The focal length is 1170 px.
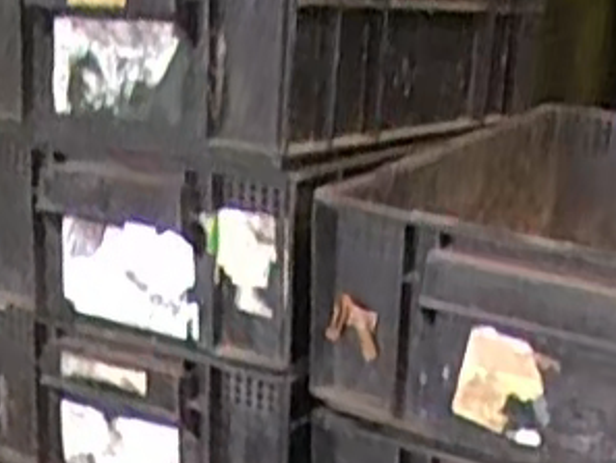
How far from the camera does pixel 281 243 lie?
62.1cm

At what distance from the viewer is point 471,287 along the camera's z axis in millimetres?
542

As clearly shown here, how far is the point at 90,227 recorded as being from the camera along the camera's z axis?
0.689m

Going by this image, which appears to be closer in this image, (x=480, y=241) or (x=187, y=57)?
(x=480, y=241)

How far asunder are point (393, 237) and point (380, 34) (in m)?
0.131

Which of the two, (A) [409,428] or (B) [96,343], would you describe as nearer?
(A) [409,428]

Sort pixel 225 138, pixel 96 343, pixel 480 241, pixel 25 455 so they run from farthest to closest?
pixel 25 455 > pixel 96 343 > pixel 225 138 > pixel 480 241

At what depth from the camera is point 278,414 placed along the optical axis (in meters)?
0.645

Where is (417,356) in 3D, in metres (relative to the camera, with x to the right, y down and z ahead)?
(0.055, 0.063, 0.595)

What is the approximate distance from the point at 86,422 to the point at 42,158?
0.168m

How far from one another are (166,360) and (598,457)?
24.8 cm

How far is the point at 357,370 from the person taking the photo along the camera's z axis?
0.612 m

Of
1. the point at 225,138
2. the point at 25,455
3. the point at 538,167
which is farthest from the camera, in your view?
the point at 538,167

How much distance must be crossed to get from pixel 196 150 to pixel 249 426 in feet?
0.515

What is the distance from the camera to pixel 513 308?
536 millimetres

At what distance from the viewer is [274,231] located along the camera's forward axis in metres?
0.621

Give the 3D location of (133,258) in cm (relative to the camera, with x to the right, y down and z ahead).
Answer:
(-10.1, 1.6, 67.8)

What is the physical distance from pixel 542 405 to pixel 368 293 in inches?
3.93

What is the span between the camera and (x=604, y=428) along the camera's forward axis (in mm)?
544

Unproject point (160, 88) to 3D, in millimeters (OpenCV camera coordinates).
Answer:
(-81, -78, 640)

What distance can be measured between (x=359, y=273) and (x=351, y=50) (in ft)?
0.386

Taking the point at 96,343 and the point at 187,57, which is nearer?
the point at 187,57

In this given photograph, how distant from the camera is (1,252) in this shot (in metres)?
0.734
